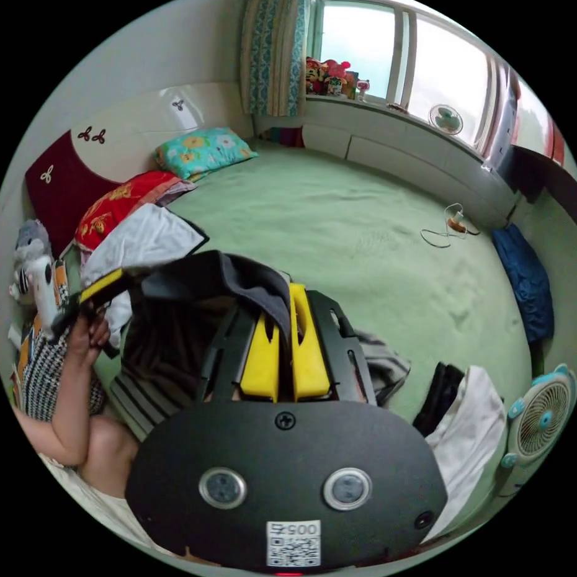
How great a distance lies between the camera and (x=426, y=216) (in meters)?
0.56

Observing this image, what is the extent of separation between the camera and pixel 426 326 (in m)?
0.28

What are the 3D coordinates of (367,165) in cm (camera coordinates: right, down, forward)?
(49.6, -77.8, 86.7)

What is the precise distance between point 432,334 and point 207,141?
1.14 meters

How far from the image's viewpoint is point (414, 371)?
0.23m

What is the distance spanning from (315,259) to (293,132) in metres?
1.15

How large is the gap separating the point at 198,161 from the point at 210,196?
0.28 m

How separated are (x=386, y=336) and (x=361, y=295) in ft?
0.30

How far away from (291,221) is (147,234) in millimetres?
381

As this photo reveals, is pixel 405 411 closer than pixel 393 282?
Yes

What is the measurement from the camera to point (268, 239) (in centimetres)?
40.3

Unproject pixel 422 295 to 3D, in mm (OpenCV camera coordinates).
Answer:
(304, 16, 323)

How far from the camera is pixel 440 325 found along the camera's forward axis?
0.911ft

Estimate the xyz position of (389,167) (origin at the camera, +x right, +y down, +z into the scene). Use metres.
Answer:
(0.615, -0.742, 0.805)

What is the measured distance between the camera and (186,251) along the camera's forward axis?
0.36m

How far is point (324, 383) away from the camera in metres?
0.06

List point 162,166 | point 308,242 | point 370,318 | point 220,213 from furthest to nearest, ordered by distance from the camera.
1. point 162,166
2. point 220,213
3. point 308,242
4. point 370,318

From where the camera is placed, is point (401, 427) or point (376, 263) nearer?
point (401, 427)

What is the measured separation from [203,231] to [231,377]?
431 millimetres

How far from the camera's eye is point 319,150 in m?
0.94

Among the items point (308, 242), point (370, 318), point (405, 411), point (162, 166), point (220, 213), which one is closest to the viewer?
point (405, 411)

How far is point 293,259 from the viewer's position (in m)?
0.37
